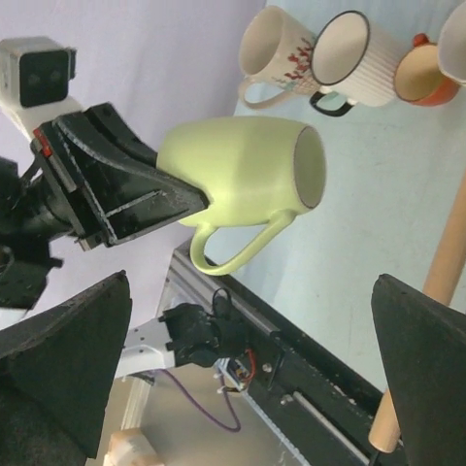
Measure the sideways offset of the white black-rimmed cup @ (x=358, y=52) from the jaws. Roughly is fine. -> Right by 13 cm.
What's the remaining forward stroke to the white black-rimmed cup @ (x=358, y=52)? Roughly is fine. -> Approx. 40 cm.
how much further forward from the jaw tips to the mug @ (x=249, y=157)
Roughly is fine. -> Approx. 13 cm.
